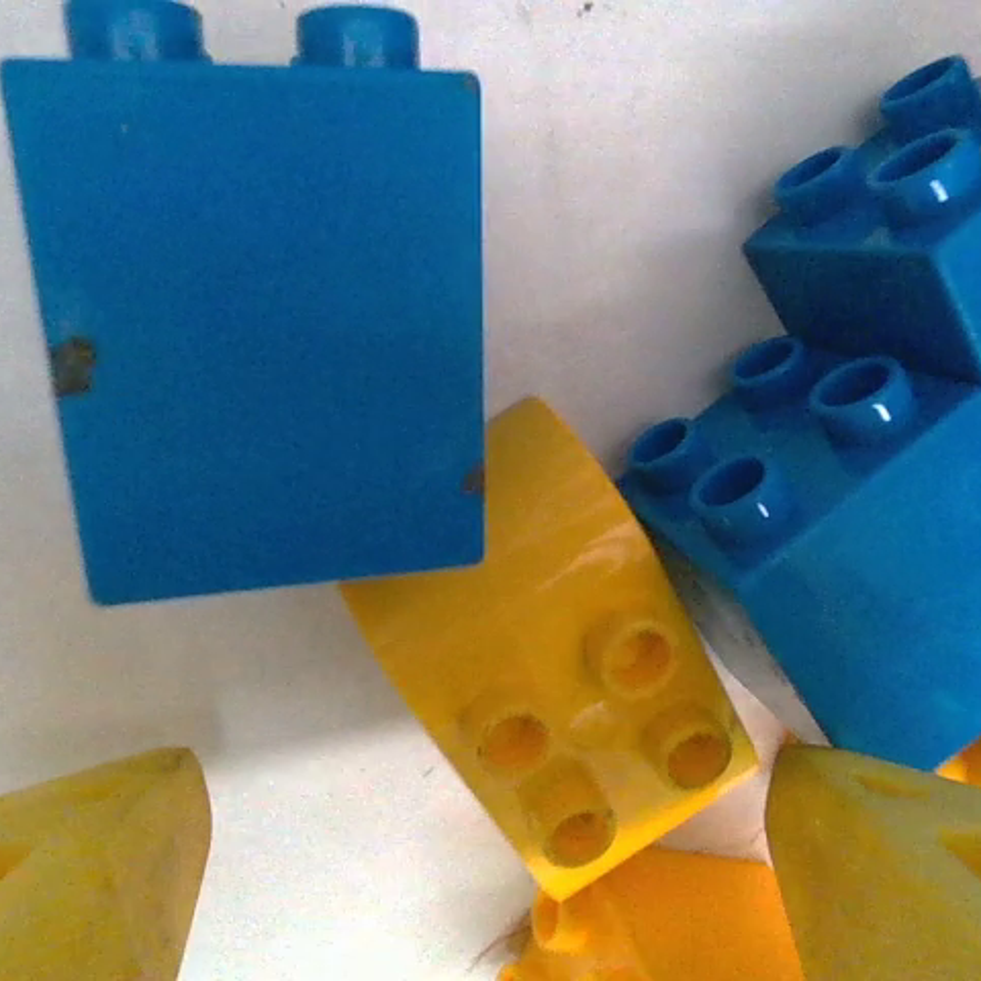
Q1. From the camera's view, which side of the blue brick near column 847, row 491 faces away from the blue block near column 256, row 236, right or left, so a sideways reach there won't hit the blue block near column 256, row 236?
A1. right

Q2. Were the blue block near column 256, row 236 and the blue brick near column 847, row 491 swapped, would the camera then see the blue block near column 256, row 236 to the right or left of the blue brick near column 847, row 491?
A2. right

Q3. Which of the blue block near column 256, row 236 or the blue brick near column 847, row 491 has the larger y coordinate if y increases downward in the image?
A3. the blue brick

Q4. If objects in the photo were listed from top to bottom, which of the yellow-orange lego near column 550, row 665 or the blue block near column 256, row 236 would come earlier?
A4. the blue block

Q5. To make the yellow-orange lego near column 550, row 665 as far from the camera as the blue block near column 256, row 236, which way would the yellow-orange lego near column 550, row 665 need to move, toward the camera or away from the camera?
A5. toward the camera

